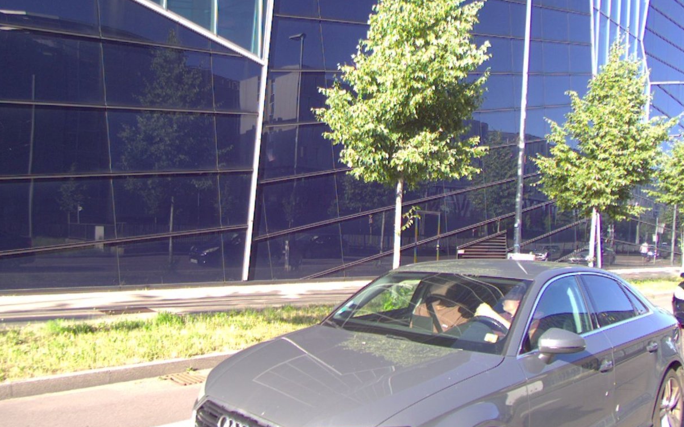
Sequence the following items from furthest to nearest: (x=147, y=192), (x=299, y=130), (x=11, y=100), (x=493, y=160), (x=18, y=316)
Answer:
1. (x=493, y=160)
2. (x=299, y=130)
3. (x=147, y=192)
4. (x=11, y=100)
5. (x=18, y=316)

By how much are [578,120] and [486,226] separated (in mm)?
5099

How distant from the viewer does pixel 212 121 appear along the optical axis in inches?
518

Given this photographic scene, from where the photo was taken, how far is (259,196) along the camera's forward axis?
14.2 metres

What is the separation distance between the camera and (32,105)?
401 inches

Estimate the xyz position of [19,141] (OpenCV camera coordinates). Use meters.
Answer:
(-6.06, -1.33, 10.01)

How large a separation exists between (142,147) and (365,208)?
7.41 meters

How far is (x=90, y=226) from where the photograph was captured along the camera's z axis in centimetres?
1100

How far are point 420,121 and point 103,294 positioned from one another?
23.2 ft

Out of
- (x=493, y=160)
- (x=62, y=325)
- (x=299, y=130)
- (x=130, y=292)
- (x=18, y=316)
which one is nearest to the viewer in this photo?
(x=62, y=325)

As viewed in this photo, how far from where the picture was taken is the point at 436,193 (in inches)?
779

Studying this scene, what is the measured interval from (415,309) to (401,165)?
5.34 m

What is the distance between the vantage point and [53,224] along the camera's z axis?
34.3ft

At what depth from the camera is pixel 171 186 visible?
12.4 metres

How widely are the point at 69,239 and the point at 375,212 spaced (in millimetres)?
9438

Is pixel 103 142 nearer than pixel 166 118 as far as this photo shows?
Yes

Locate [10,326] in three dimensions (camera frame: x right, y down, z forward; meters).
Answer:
(-4.44, 1.45, 7.05)

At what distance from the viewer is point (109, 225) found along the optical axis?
11.3 metres

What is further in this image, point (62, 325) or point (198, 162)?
point (198, 162)

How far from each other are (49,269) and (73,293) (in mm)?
634

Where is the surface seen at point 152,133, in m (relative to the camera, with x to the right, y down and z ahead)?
(-4.16, -1.69, 12.05)

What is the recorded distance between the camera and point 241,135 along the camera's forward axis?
13781mm

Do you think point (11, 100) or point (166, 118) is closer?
point (11, 100)
